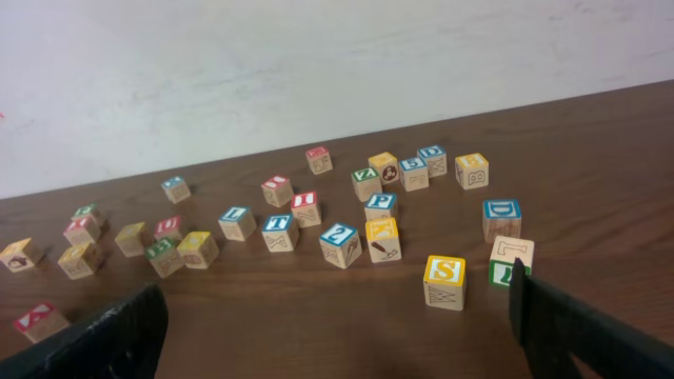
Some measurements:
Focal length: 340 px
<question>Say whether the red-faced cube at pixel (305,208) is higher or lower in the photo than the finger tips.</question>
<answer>Higher</answer>
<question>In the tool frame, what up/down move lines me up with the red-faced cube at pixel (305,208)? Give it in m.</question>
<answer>down 0.117</answer>
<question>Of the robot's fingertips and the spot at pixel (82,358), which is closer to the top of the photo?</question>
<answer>The robot's fingertips</answer>
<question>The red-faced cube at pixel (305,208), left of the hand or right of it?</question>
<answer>left</answer>
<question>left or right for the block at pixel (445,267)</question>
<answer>right</answer>
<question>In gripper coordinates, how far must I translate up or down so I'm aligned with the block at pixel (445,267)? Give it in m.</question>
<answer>down 0.101</answer>
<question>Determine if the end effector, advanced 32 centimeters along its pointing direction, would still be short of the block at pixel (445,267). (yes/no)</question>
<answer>No</answer>
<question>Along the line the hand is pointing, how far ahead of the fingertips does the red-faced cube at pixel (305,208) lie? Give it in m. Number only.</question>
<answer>0.283</answer>
